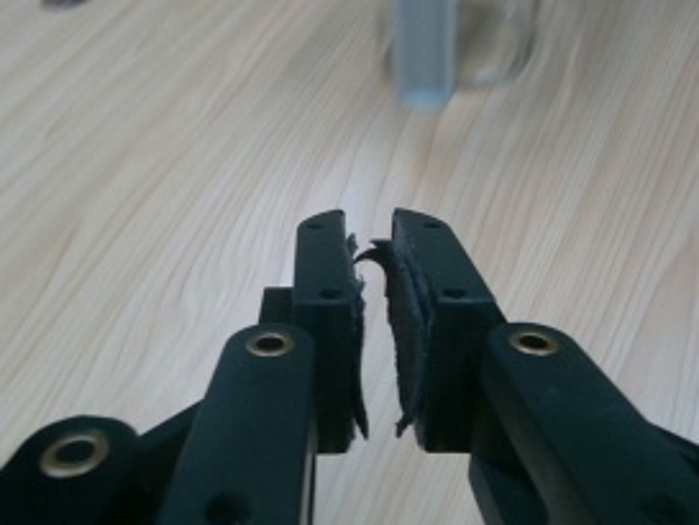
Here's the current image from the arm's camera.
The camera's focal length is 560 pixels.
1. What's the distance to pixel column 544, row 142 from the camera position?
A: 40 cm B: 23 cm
B
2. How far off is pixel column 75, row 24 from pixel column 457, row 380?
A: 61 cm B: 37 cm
B
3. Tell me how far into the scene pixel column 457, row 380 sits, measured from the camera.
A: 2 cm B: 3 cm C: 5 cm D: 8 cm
D
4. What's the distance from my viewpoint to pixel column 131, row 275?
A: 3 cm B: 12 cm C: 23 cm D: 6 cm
C
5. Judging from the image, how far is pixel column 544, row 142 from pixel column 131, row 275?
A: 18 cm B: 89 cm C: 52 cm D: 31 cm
A
